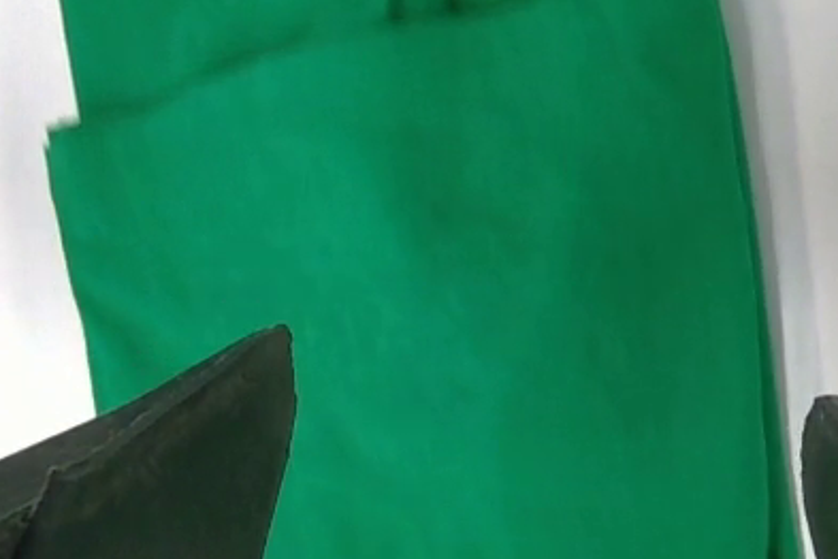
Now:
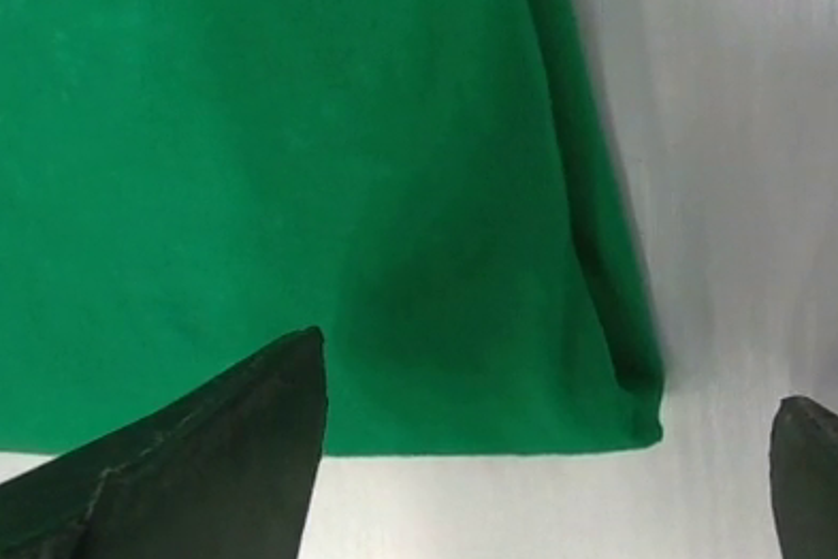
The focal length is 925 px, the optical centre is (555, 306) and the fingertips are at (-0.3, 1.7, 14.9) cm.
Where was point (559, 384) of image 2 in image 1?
out of view
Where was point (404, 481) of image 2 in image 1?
out of view
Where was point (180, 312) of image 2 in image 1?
out of view
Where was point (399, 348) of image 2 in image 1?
out of view
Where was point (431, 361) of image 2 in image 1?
out of view
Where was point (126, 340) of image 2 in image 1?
out of view
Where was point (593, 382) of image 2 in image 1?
out of view
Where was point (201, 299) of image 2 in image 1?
[493, 555]
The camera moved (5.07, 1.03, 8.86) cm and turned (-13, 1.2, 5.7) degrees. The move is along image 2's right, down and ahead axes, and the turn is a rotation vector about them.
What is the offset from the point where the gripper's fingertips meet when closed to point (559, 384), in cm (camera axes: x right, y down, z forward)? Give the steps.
Match in image 1: out of view, so can't triangulate
Depth ≈ 16.7 cm
Right of the camera = (x − centre x) × depth ÷ focal length = (559 − 555) × 16.7 ÷ 925 = 0.1 cm
Down from the camera = (y − centre y) × depth ÷ focal length = (384 − 306) × 16.7 ÷ 925 = 1.4 cm
From the fingertips = (right, down, depth) − fingertips = (0.1, 1.4, 16.7) − (-0.3, 1.7, 14.9) = (0.4, -0.3, 1.8) cm
Would the fingertips close on that exact spot? maybe
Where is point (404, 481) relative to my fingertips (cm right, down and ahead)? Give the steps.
Match in image 1: out of view, so can't triangulate
Depth ≈ 20.2 cm
Right of the camera = (x − centre x) × depth ÷ focal length = (404 − 555) × 20.2 ÷ 925 = -3.3 cm
Down from the camera = (y − centre y) × depth ÷ focal length = (481 − 306) × 20.2 ÷ 925 = 3.8 cm
From the fingertips = (right, down, depth) − fingertips = (-3.3, 3.8, 20.2) − (-0.3, 1.7, 14.9) = (-3.0, 2.1, 5.3) cm
Would the fingertips close on that exact spot? no
